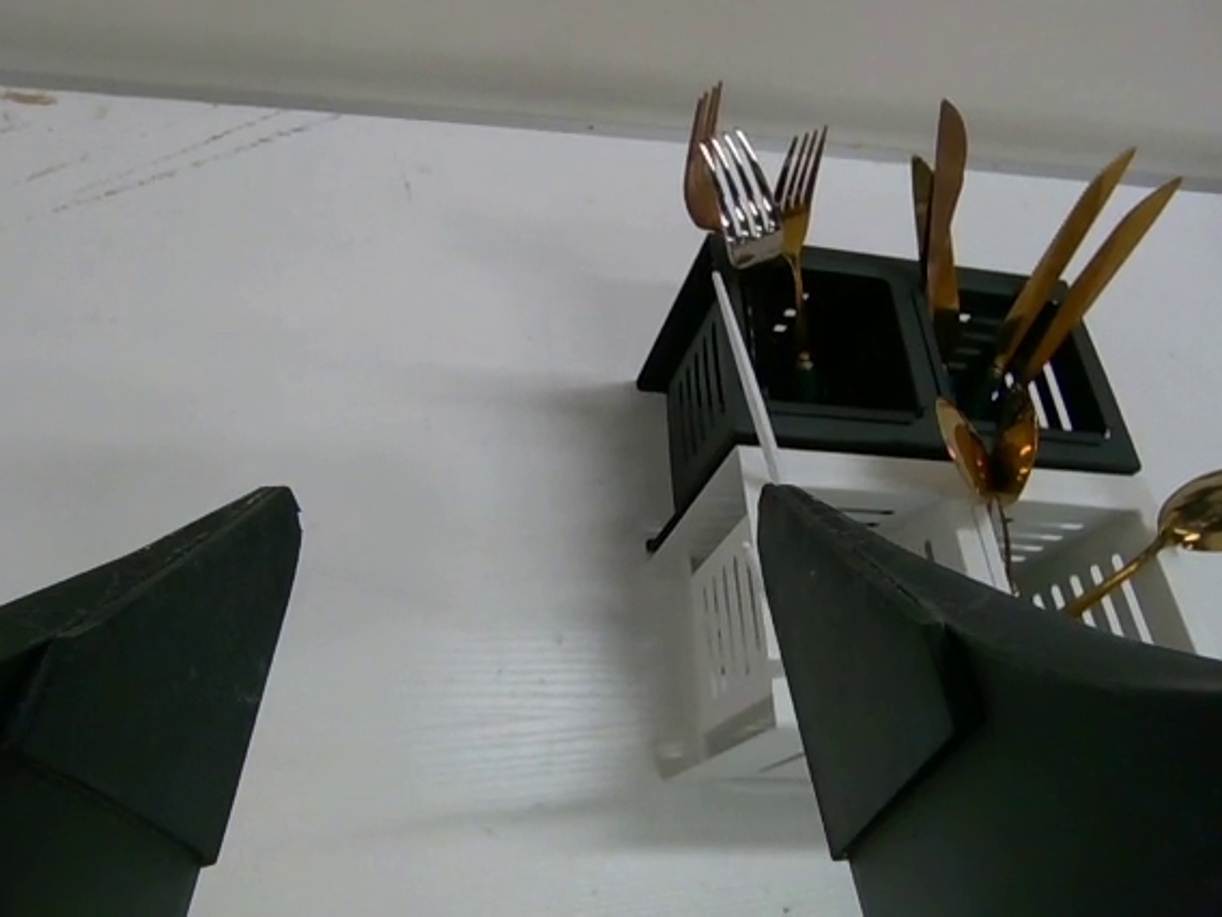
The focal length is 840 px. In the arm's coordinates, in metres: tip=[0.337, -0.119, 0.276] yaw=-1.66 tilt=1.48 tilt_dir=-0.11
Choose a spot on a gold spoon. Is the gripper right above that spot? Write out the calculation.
Gold spoon: at (1197, 519)
Going straight down, the gripper lands at: (429, 778)
Error right in the image ≈ 0.282 m
Error up in the image ≈ 0.072 m
Image right, in the arm's axes = (cos(yaw), sin(yaw)) = (cos(-1.66), sin(-1.66)) = (-0.089, -0.996)
Image up, in the arm's axes = (-sin(yaw), cos(yaw)) = (0.996, -0.089)
Move = error right · image right + error up · image up = 0.282 · (-0.089, -0.996) + 0.072 · (0.996, -0.089) = (0.047, -0.287) m
New position = tip + move = (0.337, -0.119) + (0.047, -0.287) = (0.384, -0.406) m
Length of the move = √(0.047² + (-0.287)²) = 0.291 m
Lined up (within 0.02 m)? 0.291 ≥ 0.02, so no
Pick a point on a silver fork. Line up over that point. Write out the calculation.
Silver fork: at (751, 227)
Going straight down, the gripper lands at: (429, 778)
Error right in the image ≈ 0.113 m
Error up in the image ≈ 0.194 m
Image right, in the arm's axes = (cos(yaw), sin(yaw)) = (cos(-1.66), sin(-1.66)) = (-0.089, -0.996)
Image up, in the arm's axes = (-sin(yaw), cos(yaw)) = (0.996, -0.089)
Move = error right · image right + error up · image up = 0.113 · (-0.089, -0.996) + 0.194 · (0.996, -0.089) = (0.183, -0.130) m
New position = tip + move = (0.337, -0.119) + (0.183, -0.130) = (0.520, -0.249) m
Length of the move = √(0.183² + (-0.130)²) = 0.224 m
Already lined up (within 0.02 m)? 0.224 ≥ 0.02, so no
